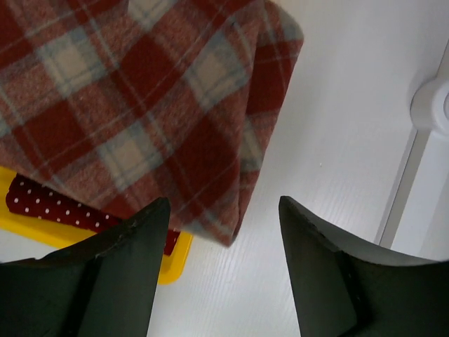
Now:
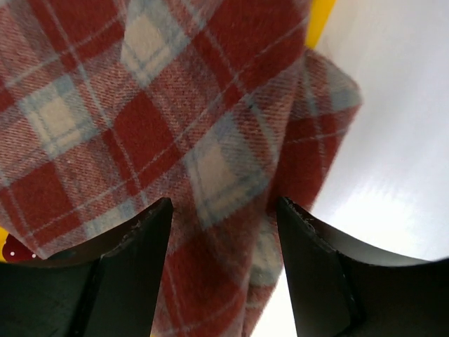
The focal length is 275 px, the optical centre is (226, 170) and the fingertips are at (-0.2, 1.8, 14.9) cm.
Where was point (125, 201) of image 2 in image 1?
[134, 123]
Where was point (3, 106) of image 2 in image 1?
[21, 54]
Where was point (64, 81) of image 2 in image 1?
[77, 32]
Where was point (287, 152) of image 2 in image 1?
[257, 68]
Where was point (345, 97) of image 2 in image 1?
[292, 31]
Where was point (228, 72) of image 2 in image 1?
[214, 7]
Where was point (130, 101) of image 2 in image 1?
[136, 43]
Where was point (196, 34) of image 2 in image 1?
out of view
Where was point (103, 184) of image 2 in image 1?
[113, 113]
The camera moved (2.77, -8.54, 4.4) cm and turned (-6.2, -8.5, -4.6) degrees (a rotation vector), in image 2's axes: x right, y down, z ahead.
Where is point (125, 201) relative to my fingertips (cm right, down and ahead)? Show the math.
Match in image 1: (134, 123)
Lens distortion: small
Corrected for the turn = (134, 123) rotated by (6.2, 8.5, 4.6) degrees = (181, 88)
Shift in y = 88 - 201 = -113 px
Pixels from centre = 88 - 170 = -82 px
Depth = (focal length * move down - pixels from centre * move ahead) / shift = (275 * (-8.54) - (-82) * 4.4) / (-113) = (-2348.5 - (-360.8)) / (-113) = -1987.7 / (-113) = 17.6 cm
Right of the camera = (x - centre x) * depth / focal length = (125 - 226) * 17.6 / 275 = -6.5 cm
Down from the camera = (y - centre y) * depth / focal length = (201 - 170) * 17.6 / 275 = 2.0 cm
From the fingertips = (right, down, depth) - fingertips = (-6.5, 2.0, 17.6) - (-0.2, 1.8, 14.9) = (-6.3, 0.2, 2.7) cm
Would the fingertips close on that exact spot? no
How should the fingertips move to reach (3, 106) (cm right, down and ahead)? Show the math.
Match in image 1: (21, 54)
Lens distortion: small
Corrected for the turn = (21, 54) rotated by (6.2, 8.5, 4.6) degrees = (80, 16)
Shift in y = 16 - 106 = -90 px
Pixels from centre = 16 - 170 = -154 px
Depth = (focal length * move down - pixels from centre * move ahead) / shift = (275 * (-8.54) - (-154) * 4.4) / (-90) = (-2348.5 - (-677.6)) / (-90) = -1670.9 / (-90) = 18.6 cm
Right of the camera ~ -15.3 cm
Down from the camera ~ -4.4 cm
From the fingertips = (right, down, depth) - fingertips = (-15.3, -4.4, 18.6) - (-0.2, 1.8, 14.9) = (-15.1, -6.2, 3.7) cm
Would the fingertips close on that exact spot? no
